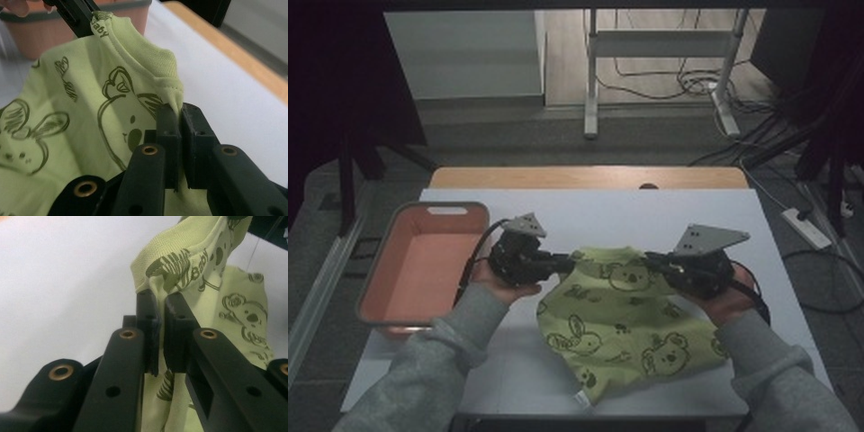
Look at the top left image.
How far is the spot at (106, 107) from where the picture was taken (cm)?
16.0 cm.
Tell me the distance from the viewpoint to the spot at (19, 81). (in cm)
32.4 cm.
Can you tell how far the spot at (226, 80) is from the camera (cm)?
37.4 cm.
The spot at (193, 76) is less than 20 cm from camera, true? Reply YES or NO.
NO.
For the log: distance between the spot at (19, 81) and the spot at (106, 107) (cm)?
23.7 cm.
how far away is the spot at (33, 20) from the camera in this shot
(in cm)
30.4 cm.
